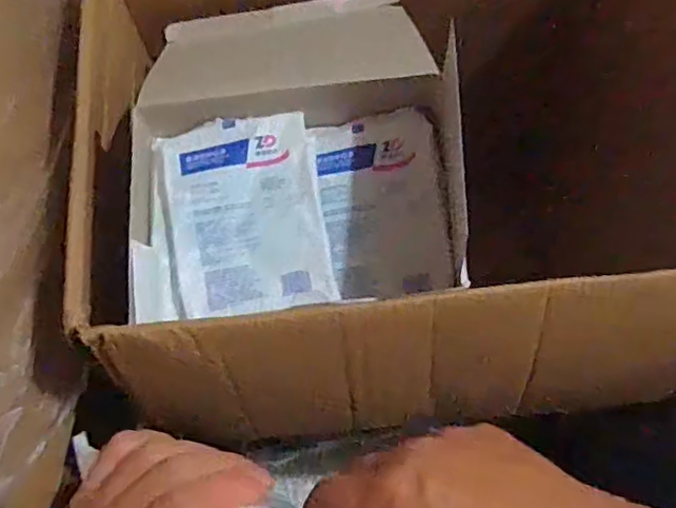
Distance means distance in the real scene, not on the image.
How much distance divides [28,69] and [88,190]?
0.185 meters

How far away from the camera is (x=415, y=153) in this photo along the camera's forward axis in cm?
56.7

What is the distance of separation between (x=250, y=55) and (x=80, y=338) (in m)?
0.397

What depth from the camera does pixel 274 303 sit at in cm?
52.2

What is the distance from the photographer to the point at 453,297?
1.526 feet

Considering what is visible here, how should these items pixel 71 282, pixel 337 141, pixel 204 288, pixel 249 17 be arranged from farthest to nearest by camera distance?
1. pixel 249 17
2. pixel 337 141
3. pixel 204 288
4. pixel 71 282

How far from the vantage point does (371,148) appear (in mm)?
578

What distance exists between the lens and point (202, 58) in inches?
27.69

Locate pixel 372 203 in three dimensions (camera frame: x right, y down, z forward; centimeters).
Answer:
(3.0, -4.4, 56.2)

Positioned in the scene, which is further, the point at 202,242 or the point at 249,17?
the point at 249,17

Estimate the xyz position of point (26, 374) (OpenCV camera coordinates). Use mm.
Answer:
(-267, 104, 544)

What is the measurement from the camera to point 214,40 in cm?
70.0

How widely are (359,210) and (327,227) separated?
33 mm

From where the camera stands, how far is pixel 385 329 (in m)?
0.473

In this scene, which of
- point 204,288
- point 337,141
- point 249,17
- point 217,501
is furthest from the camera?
point 249,17

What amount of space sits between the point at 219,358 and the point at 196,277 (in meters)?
0.083

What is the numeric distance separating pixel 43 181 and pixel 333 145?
27.0cm

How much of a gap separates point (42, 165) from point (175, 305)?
19.9 cm

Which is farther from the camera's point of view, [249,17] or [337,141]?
[249,17]

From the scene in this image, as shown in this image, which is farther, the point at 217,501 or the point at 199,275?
the point at 199,275

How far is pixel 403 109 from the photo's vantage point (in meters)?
0.573

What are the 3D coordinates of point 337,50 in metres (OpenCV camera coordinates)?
(-0.001, -0.234, 0.726)

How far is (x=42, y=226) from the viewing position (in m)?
0.573
